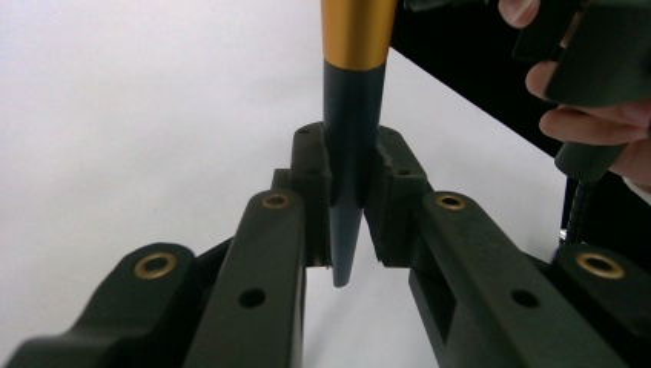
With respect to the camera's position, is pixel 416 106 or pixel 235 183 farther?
pixel 416 106

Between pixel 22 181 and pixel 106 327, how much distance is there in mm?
175

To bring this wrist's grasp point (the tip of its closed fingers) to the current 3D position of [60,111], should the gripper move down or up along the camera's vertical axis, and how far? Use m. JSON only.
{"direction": "up", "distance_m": 0.041}

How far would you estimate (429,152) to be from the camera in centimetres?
32.8

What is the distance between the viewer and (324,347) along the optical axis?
0.17 metres

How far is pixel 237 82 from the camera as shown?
0.29 meters

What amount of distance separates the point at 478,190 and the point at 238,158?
224 mm

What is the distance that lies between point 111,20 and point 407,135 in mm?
282

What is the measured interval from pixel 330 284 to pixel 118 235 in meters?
0.12

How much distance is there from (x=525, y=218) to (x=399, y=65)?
0.23 meters

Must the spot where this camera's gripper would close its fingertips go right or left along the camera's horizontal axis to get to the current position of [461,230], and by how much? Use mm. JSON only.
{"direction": "right", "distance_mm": 23}

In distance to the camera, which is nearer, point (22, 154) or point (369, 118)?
point (369, 118)

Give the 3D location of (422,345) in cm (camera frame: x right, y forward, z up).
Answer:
(5.7, 19.5, -9.5)

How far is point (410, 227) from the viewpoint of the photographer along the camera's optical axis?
0.09 meters

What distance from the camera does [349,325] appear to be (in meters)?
0.19

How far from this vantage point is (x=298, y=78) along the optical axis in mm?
326

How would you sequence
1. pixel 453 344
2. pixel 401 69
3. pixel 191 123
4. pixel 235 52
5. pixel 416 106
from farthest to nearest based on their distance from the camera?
pixel 401 69 → pixel 416 106 → pixel 235 52 → pixel 191 123 → pixel 453 344

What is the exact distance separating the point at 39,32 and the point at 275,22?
22.2 centimetres

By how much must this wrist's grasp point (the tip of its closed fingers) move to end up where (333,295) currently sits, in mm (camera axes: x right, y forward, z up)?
(0, 86, -69)

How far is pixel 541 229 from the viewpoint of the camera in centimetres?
31.4

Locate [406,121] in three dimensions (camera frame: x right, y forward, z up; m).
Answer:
(0.084, 0.347, 0.065)

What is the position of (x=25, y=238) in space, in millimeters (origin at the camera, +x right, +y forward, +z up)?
(-140, 154, -25)

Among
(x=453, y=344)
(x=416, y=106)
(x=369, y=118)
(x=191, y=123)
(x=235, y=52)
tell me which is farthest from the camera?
(x=416, y=106)

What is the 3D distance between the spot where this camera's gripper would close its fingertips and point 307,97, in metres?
0.22

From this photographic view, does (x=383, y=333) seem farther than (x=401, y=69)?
No

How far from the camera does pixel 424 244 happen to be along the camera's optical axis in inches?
3.13

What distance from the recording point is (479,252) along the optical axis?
62mm
